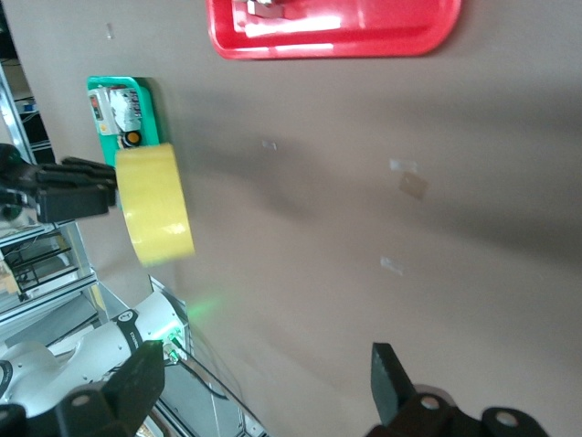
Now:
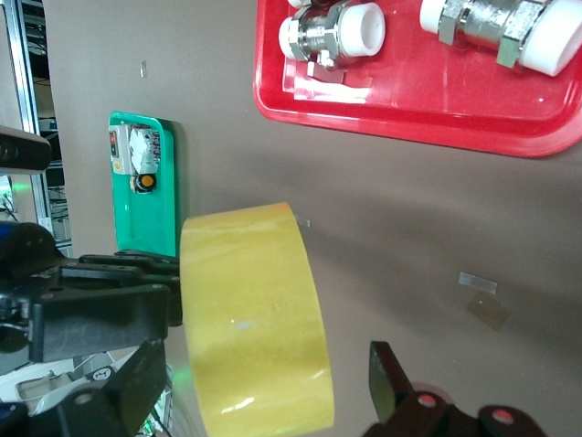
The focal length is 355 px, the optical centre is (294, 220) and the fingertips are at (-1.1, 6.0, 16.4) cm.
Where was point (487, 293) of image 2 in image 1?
[411, 172]
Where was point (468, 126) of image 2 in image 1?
[376, 37]
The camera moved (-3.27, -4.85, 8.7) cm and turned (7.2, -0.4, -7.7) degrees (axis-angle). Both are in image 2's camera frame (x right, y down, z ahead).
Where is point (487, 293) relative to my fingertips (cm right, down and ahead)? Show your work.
In image 1: (411, 172)
Lens distortion: small
Without the rotation = (411, 172) rotated by (-7.2, 0.4, 7.7) degrees = (415, 233)
Disparity in x = 415 - 487 = -72 px
Pixels from centre = 415 - 294 = 121 px
Depth = (focal length * move right - pixels from centre * move ahead) / disparity = (355 * (-3.27) - 121 * 8.7) / (-72) = (-1160.85 - 1052.7) / (-72) = -2213.55 / (-72) = 30.7 cm
Right of the camera ~ 16.9 cm
Down from the camera ~ 6.3 cm
From the fingertips = (right, down, depth) - fingertips = (16.9, 6.3, 30.7) - (-1.1, 6.0, 16.4) = (18.0, 0.3, 14.3) cm
Is that point where the fingertips would close? no
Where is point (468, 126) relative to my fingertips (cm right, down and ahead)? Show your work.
In image 1: (376, 37)
Lens distortion: small
Without the rotation = (376, 37) rotated by (-7.2, 0.4, 7.7) degrees = (394, 102)
Disparity in x = 394 - 468 = -74 px
Pixels from centre = 394 - 294 = 100 px
Depth = (focal length * move right - pixels from centre * move ahead) / disparity = (355 * (-3.27) - 100 * 8.7) / (-74) = (-1160.85 - 870) / (-74) = -2030.85 / (-74) = 27.4 cm
Right of the camera = (x - centre x) * depth / focal length = (468 - 294) * 27.4 / 355 = 13.4 cm
Down from the camera = (y - centre y) * depth / focal length = (126 - 220) * 27.4 / 355 = -7.3 cm
From the fingertips = (right, down, depth) - fingertips = (13.4, -7.3, 27.4) - (-1.1, 6.0, 16.4) = (14.5, -13.3, 11.0) cm
Is that point where the fingertips would close? no
